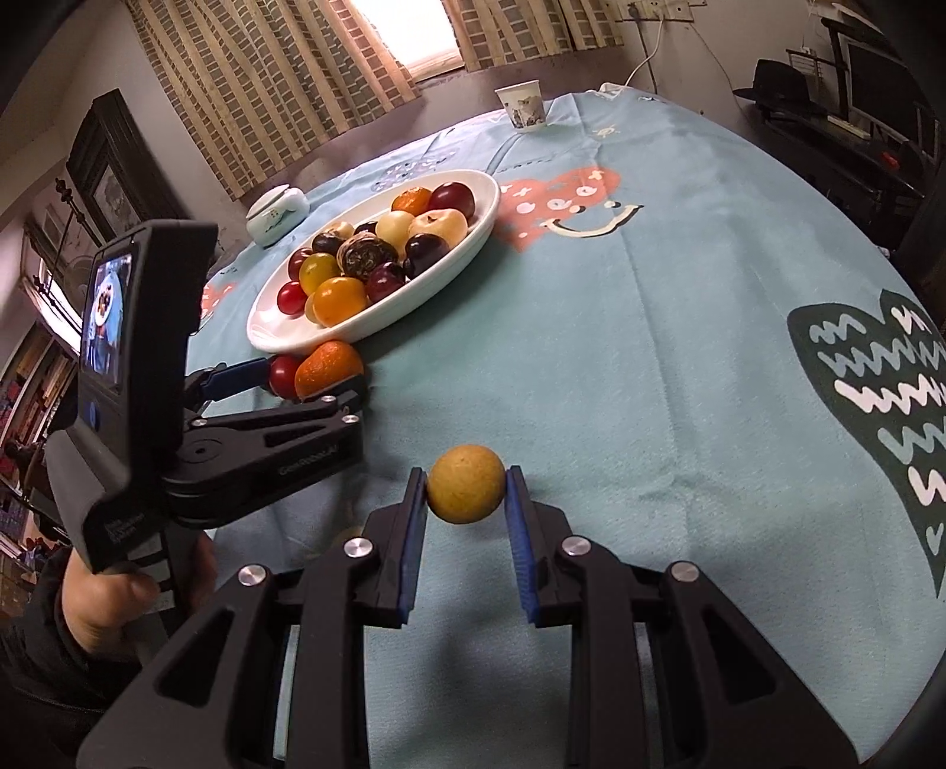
the small yellow-brown round fruit real width (centimeters):
2.5
